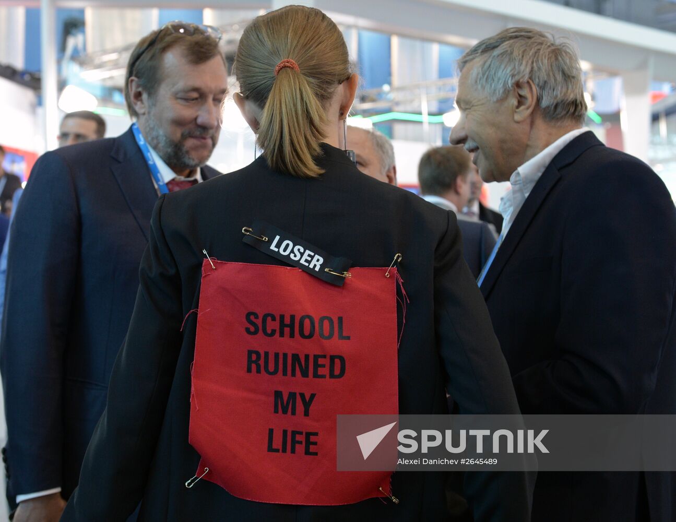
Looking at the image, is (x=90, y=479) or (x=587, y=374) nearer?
(x=90, y=479)

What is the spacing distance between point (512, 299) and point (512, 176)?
0.35 metres

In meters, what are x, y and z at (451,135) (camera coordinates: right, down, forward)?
(0.33, -0.36, 1.95)

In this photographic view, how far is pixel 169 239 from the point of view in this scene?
1162 mm

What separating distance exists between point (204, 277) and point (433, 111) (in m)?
10.0

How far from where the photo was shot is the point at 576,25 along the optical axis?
20.1ft

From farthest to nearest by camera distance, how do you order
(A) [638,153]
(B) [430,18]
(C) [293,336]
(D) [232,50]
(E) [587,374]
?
(D) [232,50] > (A) [638,153] > (B) [430,18] > (E) [587,374] > (C) [293,336]

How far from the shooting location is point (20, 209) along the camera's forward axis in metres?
1.77

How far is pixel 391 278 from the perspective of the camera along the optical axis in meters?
1.13

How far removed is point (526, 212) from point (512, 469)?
0.71 meters

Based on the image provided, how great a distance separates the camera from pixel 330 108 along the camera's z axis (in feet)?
3.90

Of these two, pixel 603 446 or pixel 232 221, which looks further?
pixel 603 446

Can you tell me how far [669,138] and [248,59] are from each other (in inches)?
508

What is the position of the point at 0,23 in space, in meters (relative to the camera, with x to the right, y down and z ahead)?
(-5.21, -3.67, 10.41)

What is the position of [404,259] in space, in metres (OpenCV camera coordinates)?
(0.11, 0.00, 1.14)

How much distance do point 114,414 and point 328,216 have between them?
50cm

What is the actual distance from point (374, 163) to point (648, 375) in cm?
152

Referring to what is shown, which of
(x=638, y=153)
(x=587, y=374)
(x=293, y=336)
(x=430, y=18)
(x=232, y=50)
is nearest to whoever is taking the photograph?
(x=293, y=336)

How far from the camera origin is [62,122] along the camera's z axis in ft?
13.8

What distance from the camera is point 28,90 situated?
30.3 feet

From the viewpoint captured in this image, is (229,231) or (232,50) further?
(232,50)

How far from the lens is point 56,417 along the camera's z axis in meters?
1.72

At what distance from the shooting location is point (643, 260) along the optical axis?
1396 millimetres
